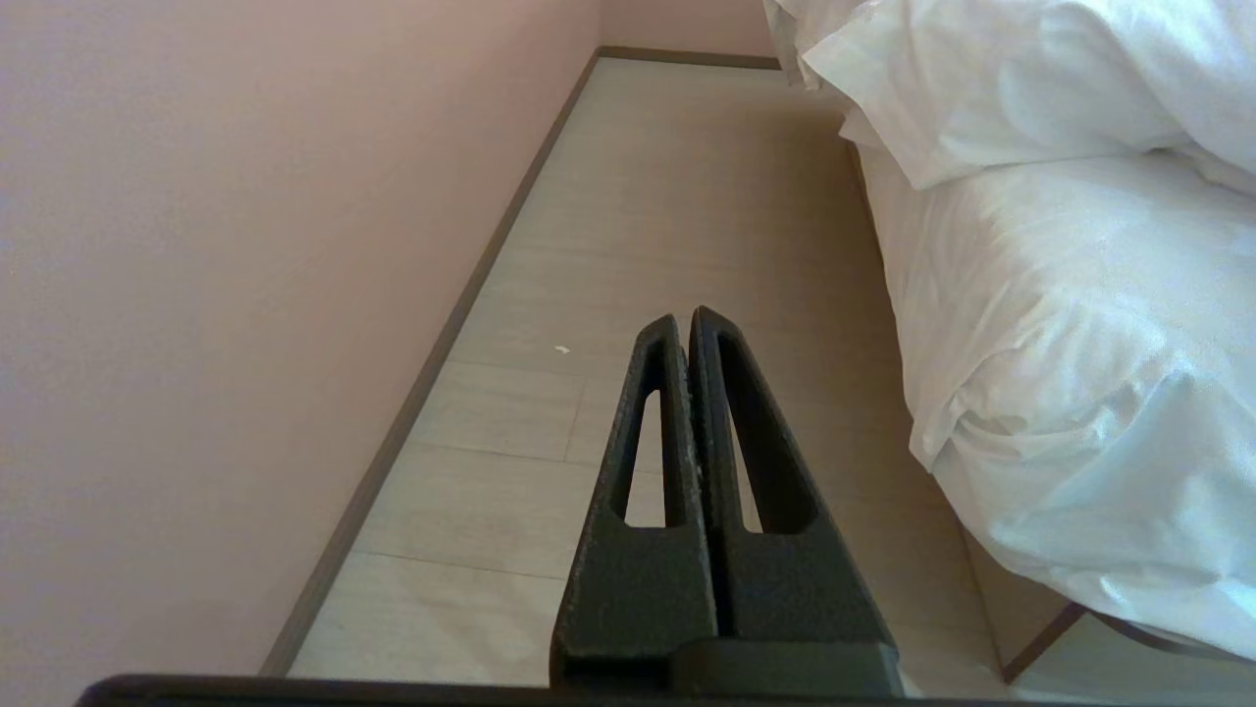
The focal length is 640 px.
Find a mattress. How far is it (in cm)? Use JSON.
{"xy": [1071, 266], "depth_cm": 46.5}
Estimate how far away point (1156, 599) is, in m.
0.507
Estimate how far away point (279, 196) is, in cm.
64.2
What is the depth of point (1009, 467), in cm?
50.0
